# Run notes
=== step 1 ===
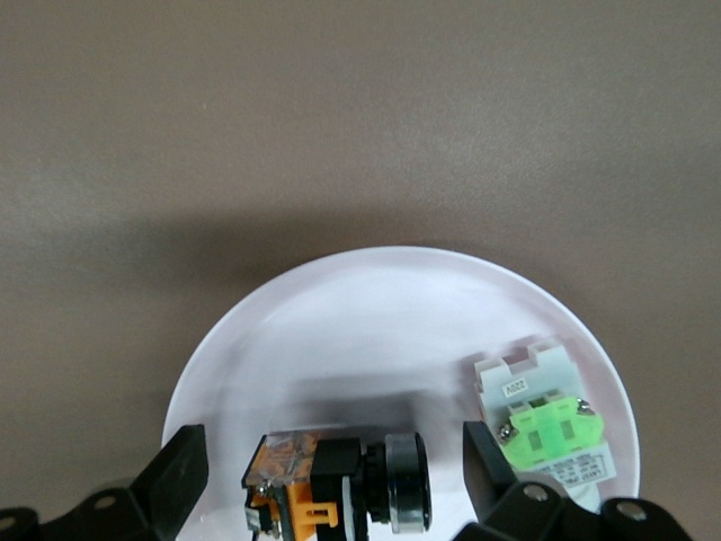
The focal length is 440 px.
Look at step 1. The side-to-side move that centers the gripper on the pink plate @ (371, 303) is 0.015 meters right.
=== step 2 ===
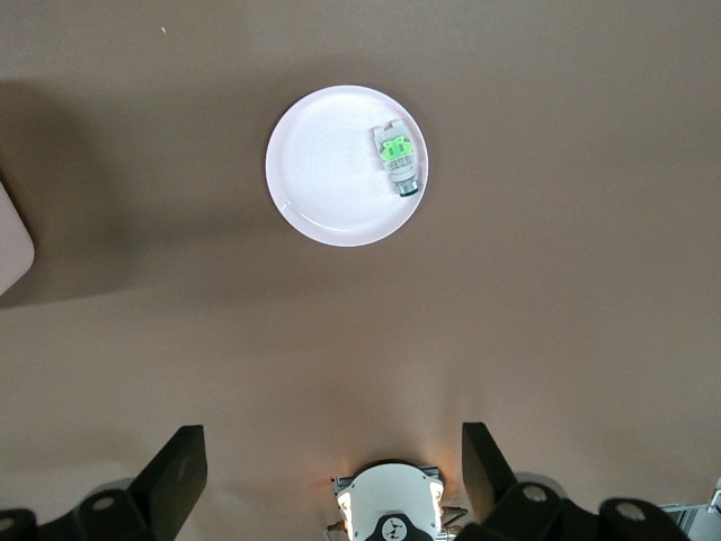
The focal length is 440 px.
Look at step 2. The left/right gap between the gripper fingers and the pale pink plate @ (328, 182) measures 0.026 meters left.
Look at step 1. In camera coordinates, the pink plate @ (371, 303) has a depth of 0.170 meters.
